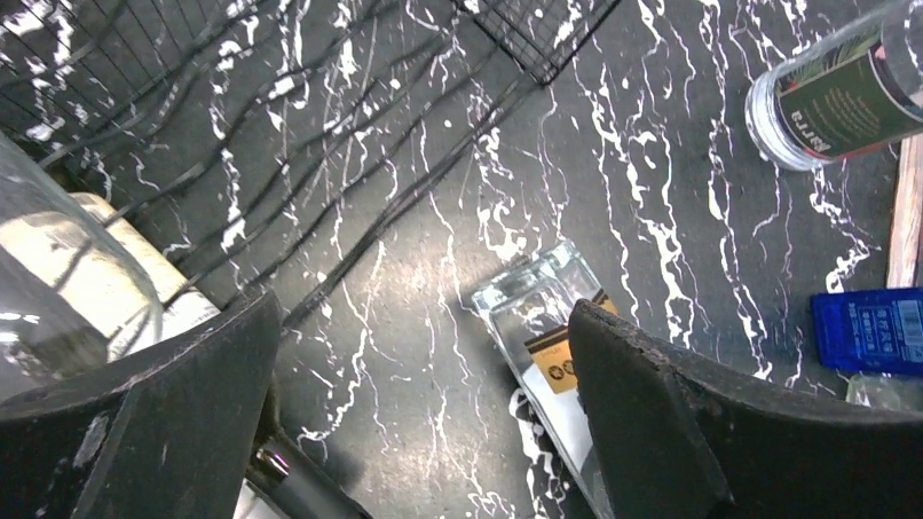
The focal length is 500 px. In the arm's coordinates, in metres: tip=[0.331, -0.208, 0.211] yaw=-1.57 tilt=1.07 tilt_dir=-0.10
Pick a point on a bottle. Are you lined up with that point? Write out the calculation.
Bottle: at (833, 103)
Going straight down, the gripper lands at: (370, 325)
Offset right in the picture ≈ 0.312 m
Offset up in the picture ≈ 0.153 m
Picture right, in the arm's axes = (cos(yaw), sin(yaw)) = (cos(-1.57), sin(-1.57)) = (0.001, -1.000)
Picture up, in the arm's axes = (-sin(yaw), cos(yaw)) = (1.000, 0.001)
Move = offset right × picture right + offset up × picture up = 0.312 × (0.001, -1.000) + 0.153 × (1.000, 0.001) = (0.153, -0.312) m
New position = tip + move = (0.331, -0.208) + (0.153, -0.312) = (0.484, -0.520) m
Distance to move = √(0.153² + (-0.312)²) = 0.347 m
Lined up (within 0.02 m)? 0.347 ≥ 0.02, so no
